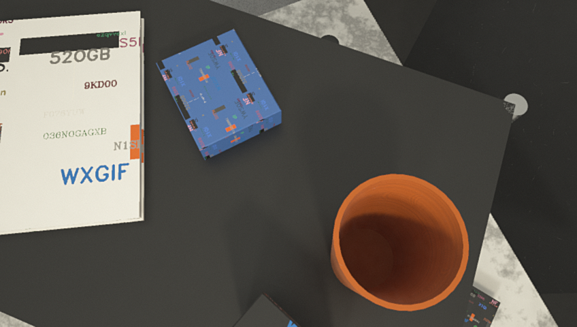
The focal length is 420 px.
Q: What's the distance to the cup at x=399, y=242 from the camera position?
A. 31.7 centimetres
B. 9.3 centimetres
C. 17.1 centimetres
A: A.
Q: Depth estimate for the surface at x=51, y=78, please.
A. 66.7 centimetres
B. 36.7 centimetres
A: B.
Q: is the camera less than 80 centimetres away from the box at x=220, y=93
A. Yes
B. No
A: A.
